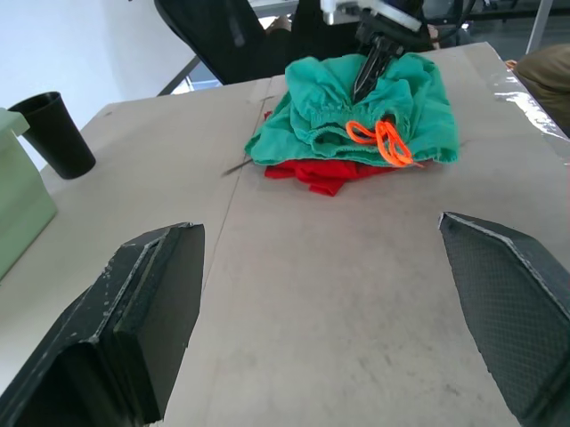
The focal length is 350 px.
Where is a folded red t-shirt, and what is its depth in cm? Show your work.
Location: (312, 173)
Edges: (330, 160), (330, 196)
Size in the image = 196 − 160 = 36 px
Real size ≈ 4.2 cm
Depth = focal length × real size / size in the image = 350 × 4.2 / 36 = 40.8 cm
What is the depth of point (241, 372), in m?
0.275
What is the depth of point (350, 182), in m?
0.412
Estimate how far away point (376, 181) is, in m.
0.403
